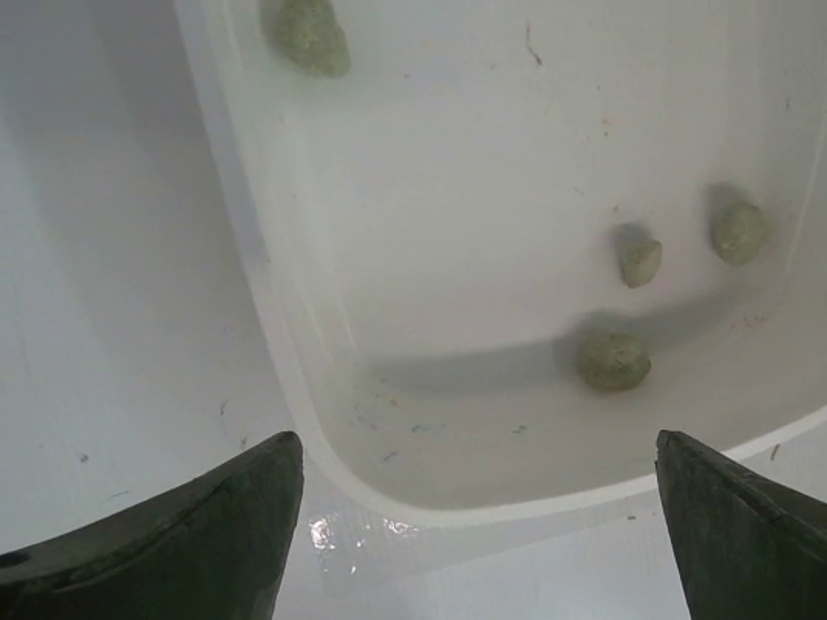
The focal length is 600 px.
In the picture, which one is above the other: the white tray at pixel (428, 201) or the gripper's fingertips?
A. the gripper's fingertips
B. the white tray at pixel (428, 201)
B.
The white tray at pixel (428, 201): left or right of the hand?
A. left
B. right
A.
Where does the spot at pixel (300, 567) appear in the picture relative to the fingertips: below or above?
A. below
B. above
A.
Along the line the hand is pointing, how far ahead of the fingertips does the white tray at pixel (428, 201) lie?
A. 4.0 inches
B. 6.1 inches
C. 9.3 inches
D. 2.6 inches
B.
